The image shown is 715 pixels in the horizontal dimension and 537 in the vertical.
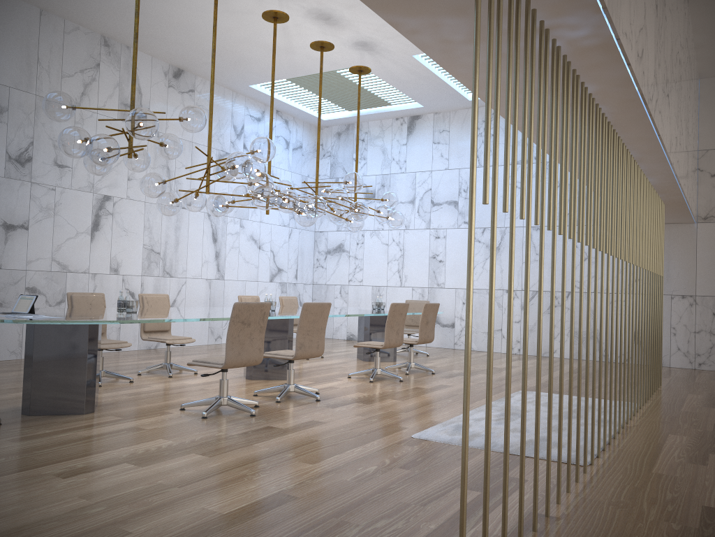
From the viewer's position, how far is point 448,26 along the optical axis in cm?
319

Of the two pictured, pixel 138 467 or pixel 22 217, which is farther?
pixel 22 217

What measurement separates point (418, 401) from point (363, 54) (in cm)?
615

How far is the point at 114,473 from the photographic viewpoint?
3656mm

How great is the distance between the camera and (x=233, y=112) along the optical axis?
485 inches

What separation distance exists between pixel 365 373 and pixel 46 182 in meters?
5.38

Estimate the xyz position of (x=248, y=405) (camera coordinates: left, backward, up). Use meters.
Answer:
(1.04, -5.91, -1.30)

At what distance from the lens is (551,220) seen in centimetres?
315

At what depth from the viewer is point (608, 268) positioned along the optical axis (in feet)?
15.3

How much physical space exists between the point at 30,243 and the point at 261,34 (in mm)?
4583

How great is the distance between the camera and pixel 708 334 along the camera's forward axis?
34.3ft

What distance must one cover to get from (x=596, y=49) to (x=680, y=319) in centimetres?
867

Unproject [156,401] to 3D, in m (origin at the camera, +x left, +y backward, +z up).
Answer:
(1.93, -5.96, -1.27)

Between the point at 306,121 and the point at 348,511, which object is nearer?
the point at 348,511

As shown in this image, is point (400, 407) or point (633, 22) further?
point (400, 407)

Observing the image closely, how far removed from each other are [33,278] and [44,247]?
1.57ft

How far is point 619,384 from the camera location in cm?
525

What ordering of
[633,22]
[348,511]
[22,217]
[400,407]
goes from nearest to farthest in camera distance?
[348,511]
[633,22]
[400,407]
[22,217]

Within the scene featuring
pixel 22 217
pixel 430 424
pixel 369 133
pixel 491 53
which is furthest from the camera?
pixel 369 133

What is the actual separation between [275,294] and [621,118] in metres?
9.75

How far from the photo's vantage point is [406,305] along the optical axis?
8023 millimetres

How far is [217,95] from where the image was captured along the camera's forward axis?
11934mm

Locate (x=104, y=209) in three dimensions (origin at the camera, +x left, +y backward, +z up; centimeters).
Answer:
(401, -981, 93)
